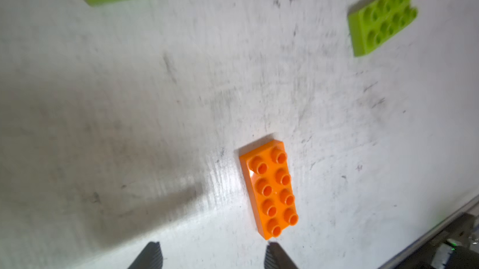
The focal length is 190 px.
Camera's view: is leftward or rightward the way to push the small green square brick located at (385, 16) so it ends up touching the orange brick located at (267, 177)? Answer in JSON.
=> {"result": "leftward"}
Moving the small green square brick located at (385, 16) only sideways to close the gap with the orange brick located at (267, 177), does it go left or right? Answer in JSON.
=> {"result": "left"}
